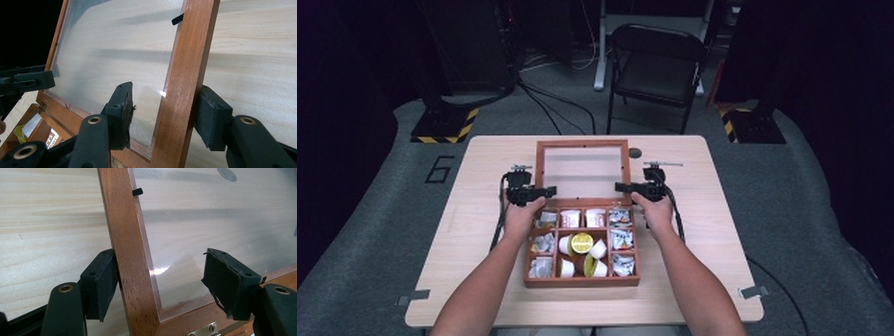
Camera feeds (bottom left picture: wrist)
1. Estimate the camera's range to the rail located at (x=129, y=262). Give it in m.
About 0.083 meters
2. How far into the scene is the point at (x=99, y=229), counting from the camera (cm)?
About 16.6 centimeters
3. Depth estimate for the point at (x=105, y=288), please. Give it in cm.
About 7.1 centimeters
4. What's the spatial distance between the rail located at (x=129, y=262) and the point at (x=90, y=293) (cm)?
About 2.6 centimeters
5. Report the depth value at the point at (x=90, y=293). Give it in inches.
About 2.5 inches
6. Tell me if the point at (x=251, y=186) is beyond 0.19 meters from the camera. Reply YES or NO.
YES
